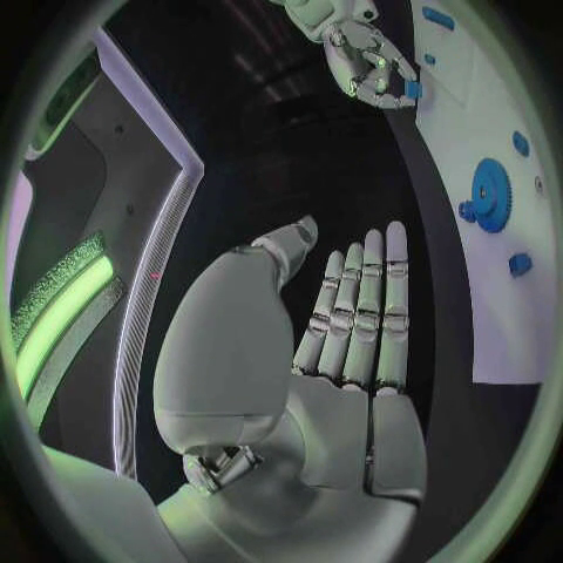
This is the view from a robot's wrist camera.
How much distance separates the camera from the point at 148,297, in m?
1.047m.
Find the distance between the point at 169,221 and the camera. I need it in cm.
122.1cm.
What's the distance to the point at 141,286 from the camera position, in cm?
100.2cm.
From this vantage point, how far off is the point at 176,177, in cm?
130.5cm.
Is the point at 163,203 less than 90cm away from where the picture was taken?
No.
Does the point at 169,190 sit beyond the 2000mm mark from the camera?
No.
